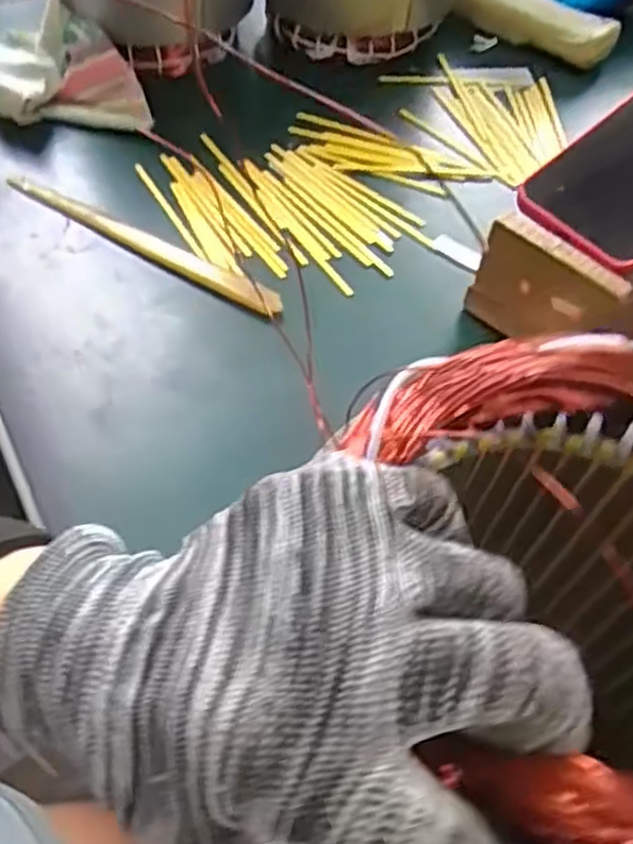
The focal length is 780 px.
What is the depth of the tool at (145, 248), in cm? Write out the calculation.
Opposite edges: (10, 177), (283, 314)
Actual span across the view: about 19.3 cm
Apparent span = sqrt((283 - 10)^2 + (314 - 177)^2) = 305 px
Depth = focal length * actual span / apparent span = 780 * 19.3 / 305 = 49.4 cm
